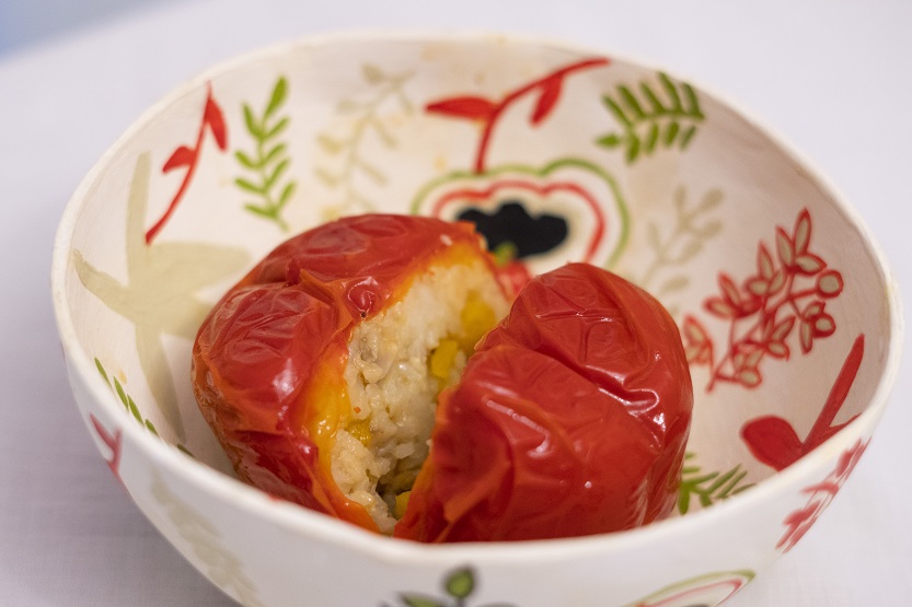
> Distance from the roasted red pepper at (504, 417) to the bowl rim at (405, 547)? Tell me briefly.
Around 3.9 cm, point to point.
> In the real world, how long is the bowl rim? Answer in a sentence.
That's around 14.4 cm.
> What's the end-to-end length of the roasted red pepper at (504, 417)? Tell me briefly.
Estimated 9.6 cm.
